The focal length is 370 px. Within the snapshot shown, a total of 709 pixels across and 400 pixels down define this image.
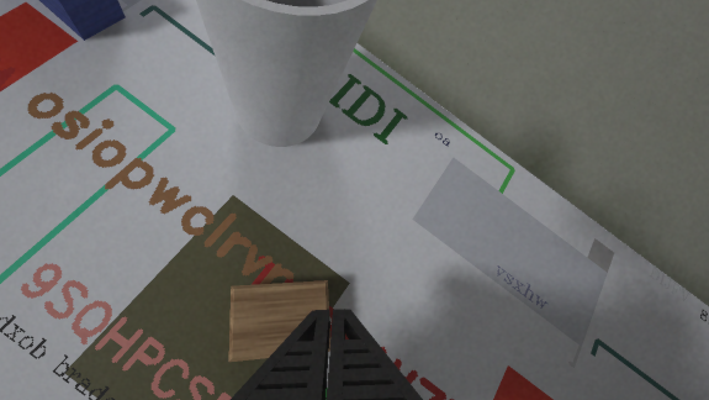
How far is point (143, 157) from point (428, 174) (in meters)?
0.146

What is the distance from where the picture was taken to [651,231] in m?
0.666

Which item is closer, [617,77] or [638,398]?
[638,398]

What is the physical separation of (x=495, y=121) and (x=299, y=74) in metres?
0.631

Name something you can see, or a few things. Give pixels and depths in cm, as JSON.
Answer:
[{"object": "block", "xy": [270, 315], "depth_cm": 15.4}]

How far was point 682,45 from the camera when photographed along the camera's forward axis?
0.428m

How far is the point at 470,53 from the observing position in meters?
0.606

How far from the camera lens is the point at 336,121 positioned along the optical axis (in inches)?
8.20

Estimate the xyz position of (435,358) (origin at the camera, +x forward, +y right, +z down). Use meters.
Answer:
(0.179, 0.039, 0.076)

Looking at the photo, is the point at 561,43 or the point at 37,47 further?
the point at 561,43

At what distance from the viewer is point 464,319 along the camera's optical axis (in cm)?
18.8

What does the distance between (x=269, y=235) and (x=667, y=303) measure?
0.773 ft

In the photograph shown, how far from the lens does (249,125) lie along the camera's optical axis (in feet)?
0.587

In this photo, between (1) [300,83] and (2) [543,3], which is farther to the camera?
(2) [543,3]

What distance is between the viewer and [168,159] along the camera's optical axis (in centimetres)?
18.1

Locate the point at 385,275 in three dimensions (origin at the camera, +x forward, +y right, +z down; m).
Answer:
(0.186, 0.016, 0.038)

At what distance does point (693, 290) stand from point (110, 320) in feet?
3.140

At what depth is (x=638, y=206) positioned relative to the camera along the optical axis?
64.2cm
